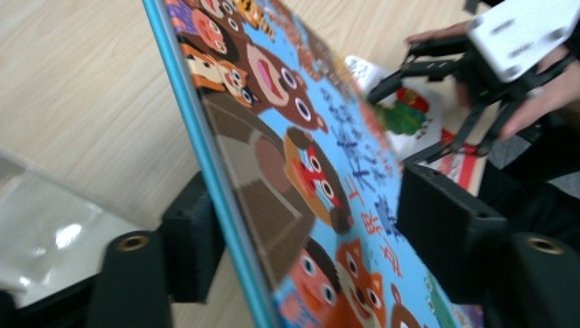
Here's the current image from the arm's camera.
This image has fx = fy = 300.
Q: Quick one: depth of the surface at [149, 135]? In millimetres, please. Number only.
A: 284
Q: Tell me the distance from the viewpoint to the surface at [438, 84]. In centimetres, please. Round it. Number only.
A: 36
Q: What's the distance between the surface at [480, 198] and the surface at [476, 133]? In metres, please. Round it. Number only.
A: 0.13
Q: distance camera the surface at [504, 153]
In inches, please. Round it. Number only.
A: 49
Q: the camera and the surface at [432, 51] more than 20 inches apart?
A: No.
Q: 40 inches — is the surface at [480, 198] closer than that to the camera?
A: Yes.
